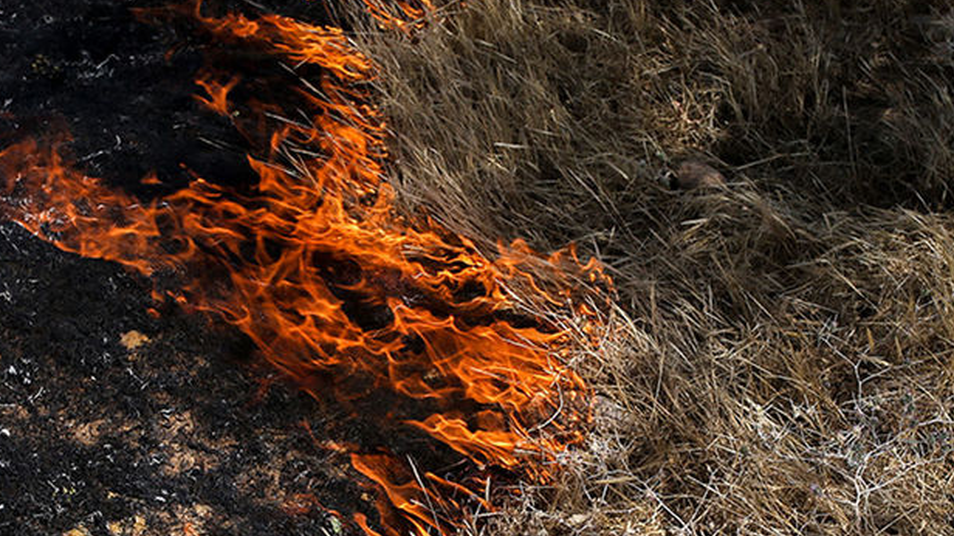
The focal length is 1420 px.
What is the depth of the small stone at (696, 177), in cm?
387.9
